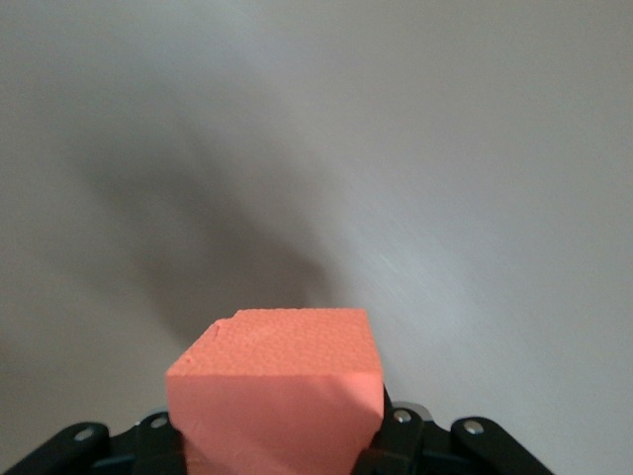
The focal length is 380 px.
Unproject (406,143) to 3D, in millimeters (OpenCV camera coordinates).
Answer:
(48, -52, 210)

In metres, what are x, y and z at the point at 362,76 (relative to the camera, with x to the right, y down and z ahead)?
(0.024, -0.088, 0.206)

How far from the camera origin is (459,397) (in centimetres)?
22.4

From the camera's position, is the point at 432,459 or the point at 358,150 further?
the point at 358,150

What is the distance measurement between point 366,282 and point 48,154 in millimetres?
187

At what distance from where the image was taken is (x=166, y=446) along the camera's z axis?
0.097 m

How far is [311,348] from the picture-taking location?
0.120 meters

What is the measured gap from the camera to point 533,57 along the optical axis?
0.207 metres

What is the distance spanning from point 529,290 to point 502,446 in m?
0.145

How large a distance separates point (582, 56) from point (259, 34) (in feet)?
0.578

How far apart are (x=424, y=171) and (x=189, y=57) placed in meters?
0.141

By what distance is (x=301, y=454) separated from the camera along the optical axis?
0.103 meters

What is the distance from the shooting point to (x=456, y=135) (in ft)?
0.690

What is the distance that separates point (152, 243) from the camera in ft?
0.693

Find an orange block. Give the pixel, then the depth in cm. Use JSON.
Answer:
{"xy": [281, 390], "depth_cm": 10.1}

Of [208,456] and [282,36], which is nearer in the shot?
[208,456]

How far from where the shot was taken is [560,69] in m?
0.208

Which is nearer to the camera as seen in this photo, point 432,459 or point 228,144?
point 432,459
